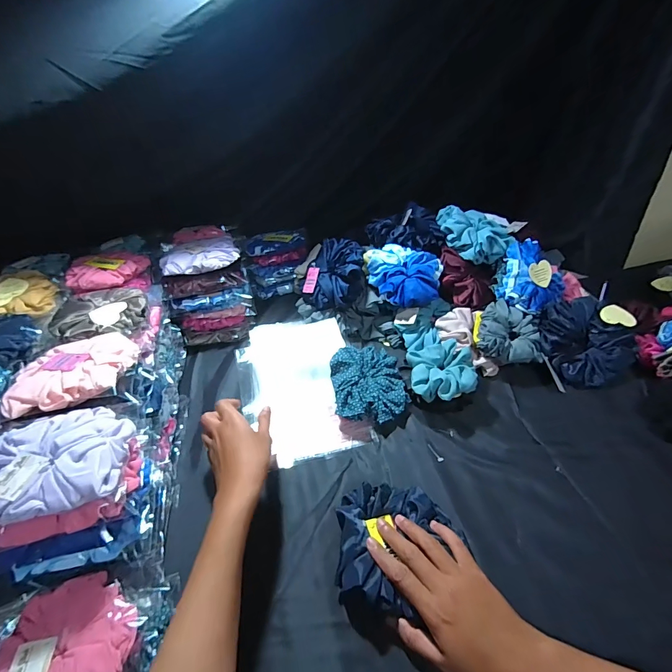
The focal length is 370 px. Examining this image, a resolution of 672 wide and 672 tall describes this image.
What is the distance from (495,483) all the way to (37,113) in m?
0.71

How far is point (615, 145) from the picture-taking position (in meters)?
0.62

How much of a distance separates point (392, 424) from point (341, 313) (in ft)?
0.73

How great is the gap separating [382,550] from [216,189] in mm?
761

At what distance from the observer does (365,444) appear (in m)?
0.51

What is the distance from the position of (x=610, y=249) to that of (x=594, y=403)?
349 mm

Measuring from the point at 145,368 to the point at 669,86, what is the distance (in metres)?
0.85

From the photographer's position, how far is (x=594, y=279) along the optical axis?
76.3 cm

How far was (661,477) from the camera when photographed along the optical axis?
1.446 ft

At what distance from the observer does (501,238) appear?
629 mm

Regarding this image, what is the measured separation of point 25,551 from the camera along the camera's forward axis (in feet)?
1.07

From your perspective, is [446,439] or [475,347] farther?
[475,347]

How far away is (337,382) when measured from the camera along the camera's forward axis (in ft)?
1.76

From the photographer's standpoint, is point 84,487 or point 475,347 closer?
point 84,487

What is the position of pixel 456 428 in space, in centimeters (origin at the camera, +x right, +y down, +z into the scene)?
(17.0, 13.0, 52.3)

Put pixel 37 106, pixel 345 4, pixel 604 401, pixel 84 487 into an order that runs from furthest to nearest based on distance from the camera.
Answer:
1. pixel 345 4
2. pixel 604 401
3. pixel 37 106
4. pixel 84 487

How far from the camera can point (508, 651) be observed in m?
0.30

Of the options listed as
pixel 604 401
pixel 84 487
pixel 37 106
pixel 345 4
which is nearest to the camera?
pixel 84 487

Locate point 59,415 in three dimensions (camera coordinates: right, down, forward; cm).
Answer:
(-28.0, 8.1, 37.5)

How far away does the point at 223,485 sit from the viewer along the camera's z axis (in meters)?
0.37

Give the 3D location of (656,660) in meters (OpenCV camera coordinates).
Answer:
(0.270, 0.274, 0.312)

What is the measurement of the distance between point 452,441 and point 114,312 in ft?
1.60

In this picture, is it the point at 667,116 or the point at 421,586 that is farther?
the point at 667,116
